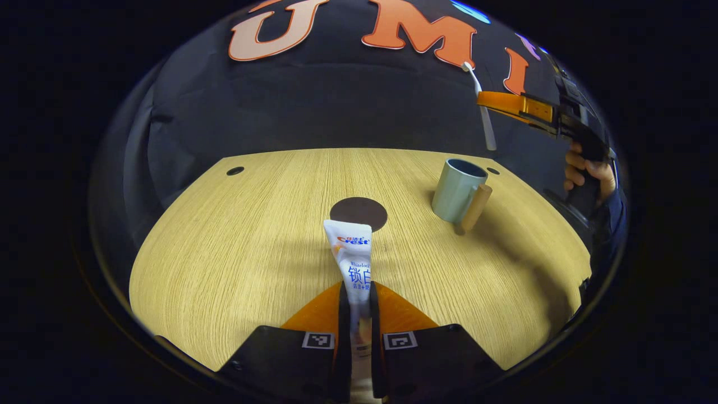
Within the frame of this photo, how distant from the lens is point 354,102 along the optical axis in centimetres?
48.4

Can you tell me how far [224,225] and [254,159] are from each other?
37.1cm

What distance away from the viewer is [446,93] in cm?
44.3

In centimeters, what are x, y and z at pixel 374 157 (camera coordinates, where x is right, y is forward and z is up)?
(5.0, 54.4, 17.5)

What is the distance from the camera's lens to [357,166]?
0.48 meters

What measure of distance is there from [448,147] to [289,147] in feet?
2.05

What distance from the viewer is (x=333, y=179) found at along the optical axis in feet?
1.36

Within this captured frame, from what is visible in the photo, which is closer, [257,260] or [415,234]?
[257,260]

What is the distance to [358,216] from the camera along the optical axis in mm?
308

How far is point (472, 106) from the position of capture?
0.47 metres

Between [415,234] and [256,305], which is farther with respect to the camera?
[415,234]

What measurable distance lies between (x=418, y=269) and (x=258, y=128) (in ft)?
2.16

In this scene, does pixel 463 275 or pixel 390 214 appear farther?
pixel 390 214

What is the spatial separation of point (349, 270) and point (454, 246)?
0.20m

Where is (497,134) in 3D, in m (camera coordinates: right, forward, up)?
(0.638, 0.572, 0.375)

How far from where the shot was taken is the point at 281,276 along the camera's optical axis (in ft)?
0.65

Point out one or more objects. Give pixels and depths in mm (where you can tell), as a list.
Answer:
- toothbrush (482, 109)
- toothpaste (355, 263): 144 mm
- cup (457, 190): 258 mm
- wooden desktop (224, 247): 221 mm
- dark round coaster (359, 214): 312 mm

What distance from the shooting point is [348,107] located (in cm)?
49.5
